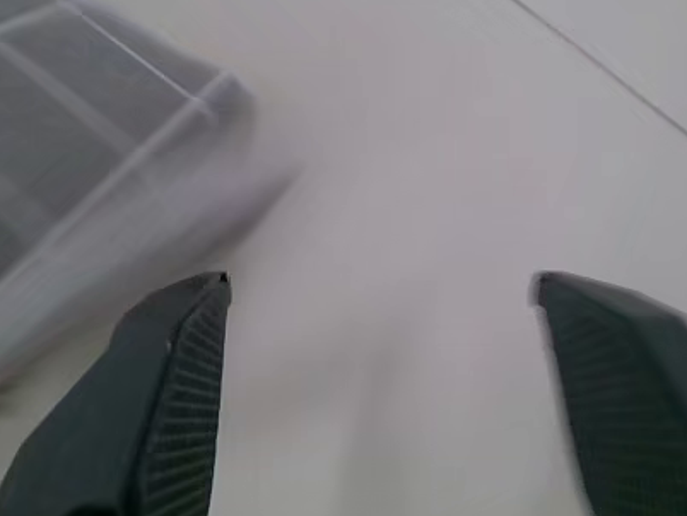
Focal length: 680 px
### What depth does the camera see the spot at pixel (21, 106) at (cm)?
It's roughly 17.0 cm from the lens.

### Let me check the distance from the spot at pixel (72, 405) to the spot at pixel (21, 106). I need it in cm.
Just about 13.1 cm.

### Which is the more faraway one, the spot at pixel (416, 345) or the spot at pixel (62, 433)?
The farther one is the spot at pixel (416, 345).

